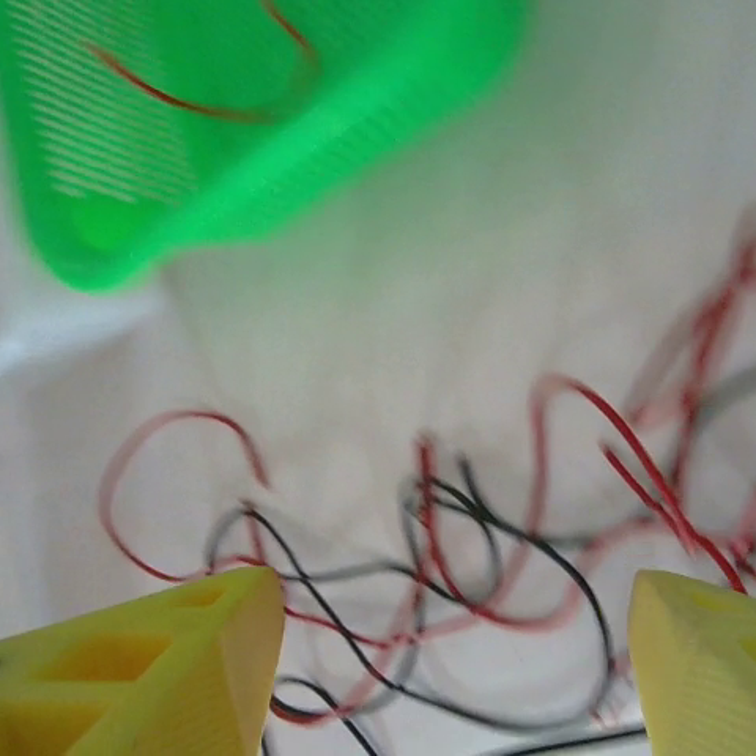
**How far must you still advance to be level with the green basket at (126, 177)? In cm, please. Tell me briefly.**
Roughly 25.7 centimetres ahead of the tips.

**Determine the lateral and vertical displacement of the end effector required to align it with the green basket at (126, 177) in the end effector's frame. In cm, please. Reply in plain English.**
16.9 centimetres to the left and 2.3 centimetres up to line up with the green basket at (126, 177).

